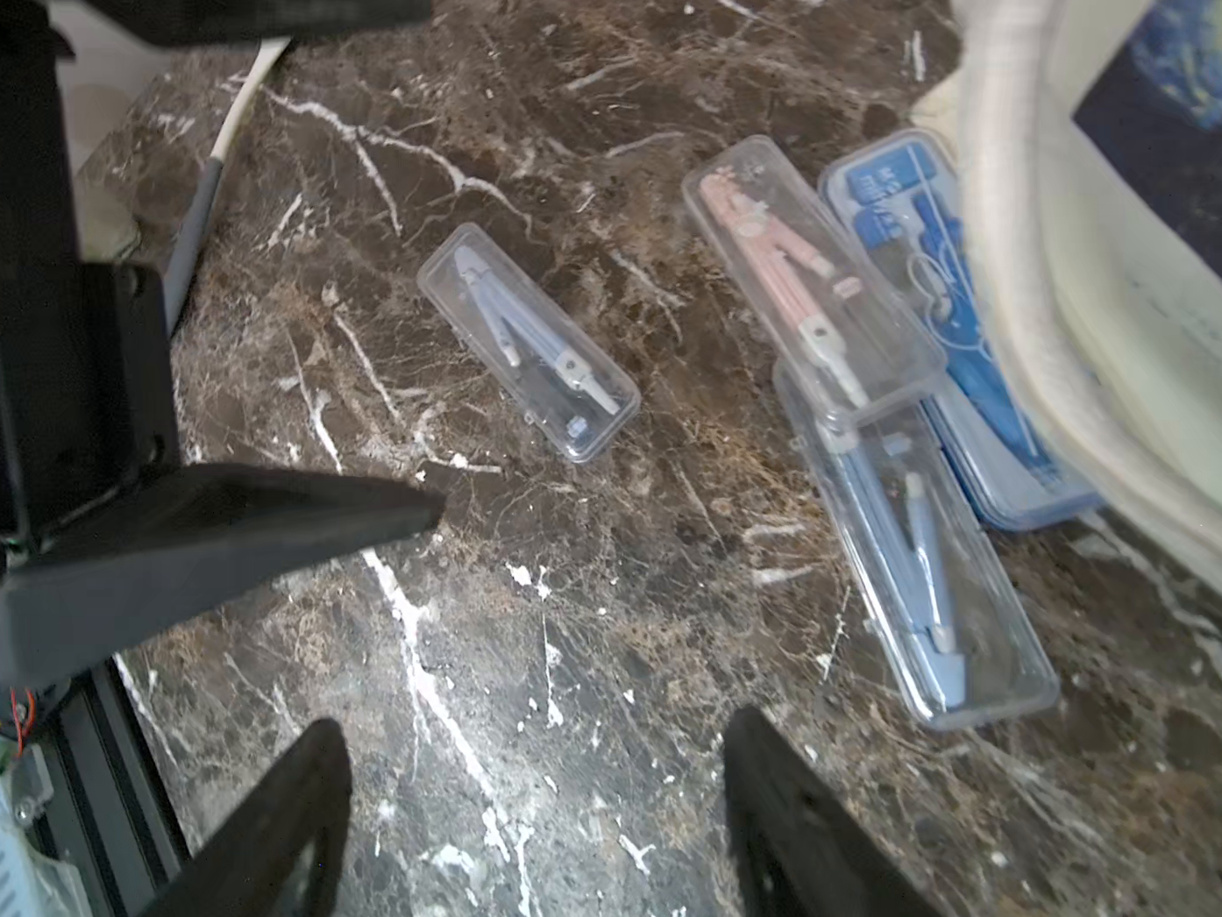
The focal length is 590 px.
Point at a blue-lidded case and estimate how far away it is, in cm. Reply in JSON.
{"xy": [889, 191], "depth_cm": 25.1}
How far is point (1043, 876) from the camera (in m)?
0.19
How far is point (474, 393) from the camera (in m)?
0.31
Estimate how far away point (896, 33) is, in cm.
28.3
